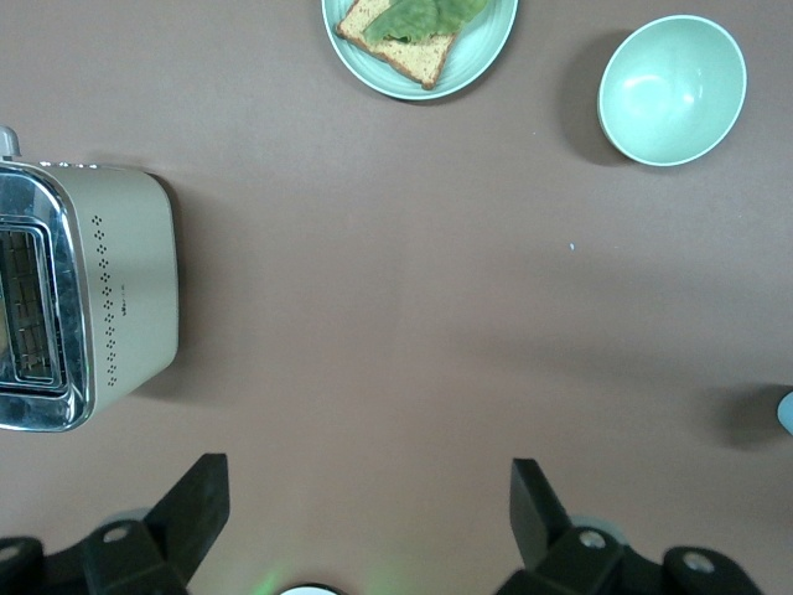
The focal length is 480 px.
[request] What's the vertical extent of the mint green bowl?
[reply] about 4.7 cm
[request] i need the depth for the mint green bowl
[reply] about 49.2 cm
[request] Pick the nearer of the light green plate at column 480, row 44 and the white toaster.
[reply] the white toaster
